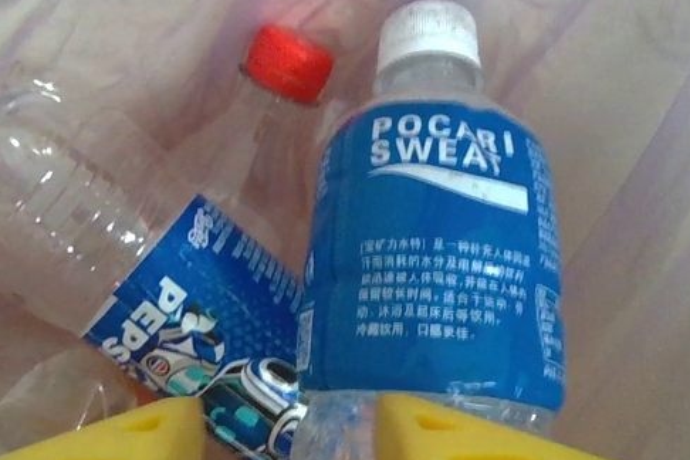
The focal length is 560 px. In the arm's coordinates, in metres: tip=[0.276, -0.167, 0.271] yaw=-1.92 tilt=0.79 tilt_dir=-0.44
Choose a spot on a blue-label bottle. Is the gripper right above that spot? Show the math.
Blue-label bottle: pixel (428, 259)
Spot straight below the gripper: (263, 421)
Offset right in the image ≈ 0.032 m
Offset up in the image ≈ 0.034 m
Image right, in the arm's axes = (cos(yaw), sin(yaw)) = (cos(-1.92), sin(-1.92)) = (-0.342, -0.940)
Image up, in the arm's axes = (-sin(yaw), cos(yaw)) = (0.940, -0.342)
Move = offset right × image right + offset up × image up = 0.032 × (-0.342, -0.940) + 0.034 × (0.940, -0.342) = (0.021, -0.042) m
Goal = tip + move = (0.276, -0.167) + (0.021, -0.042) = (0.297, -0.209) m
Length of the move = √(0.021² + (-0.042)²) = 0.047 m
Lined up (within 0.02 m)? 0.047 ≥ 0.02, so no
